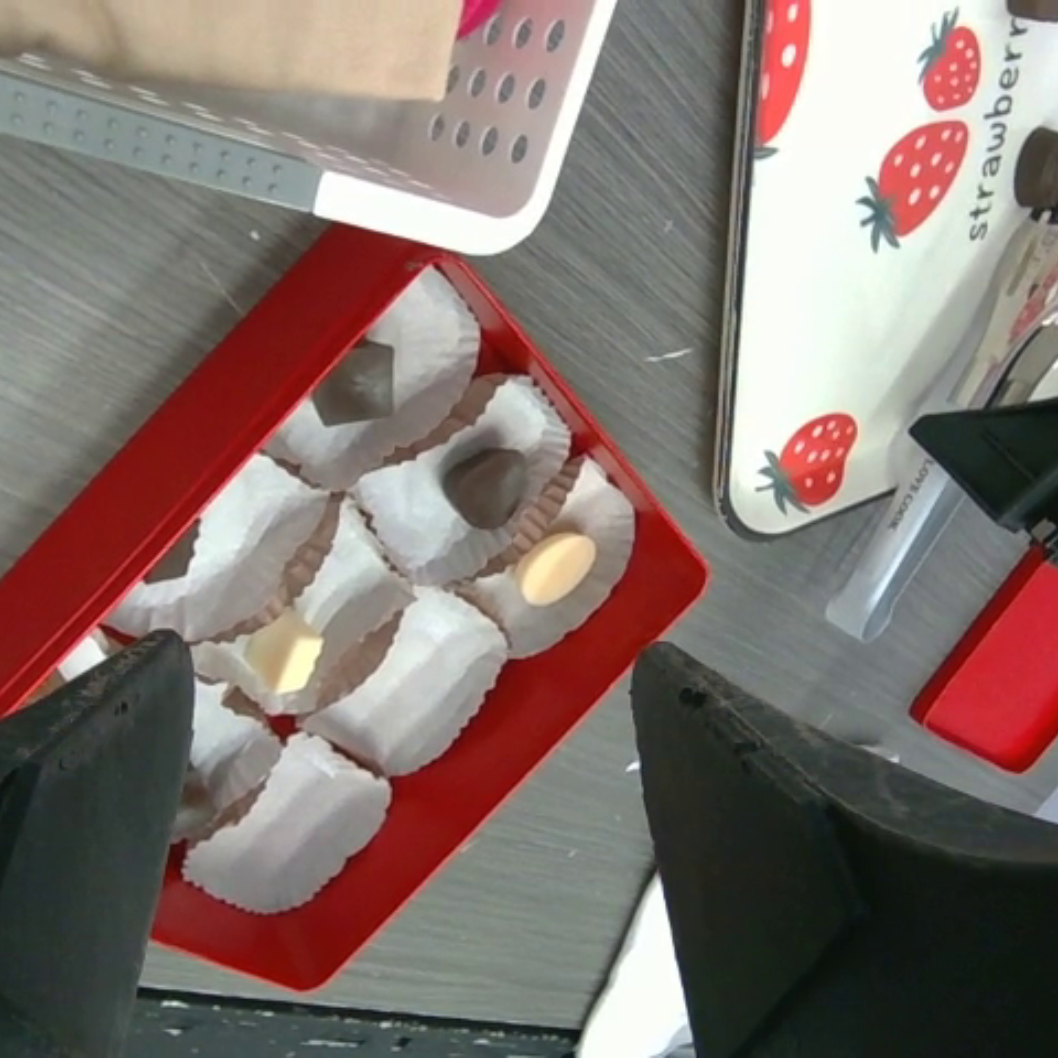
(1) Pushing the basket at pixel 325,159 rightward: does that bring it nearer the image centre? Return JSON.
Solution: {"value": "yes"}
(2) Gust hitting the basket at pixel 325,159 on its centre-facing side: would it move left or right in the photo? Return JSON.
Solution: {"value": "left"}
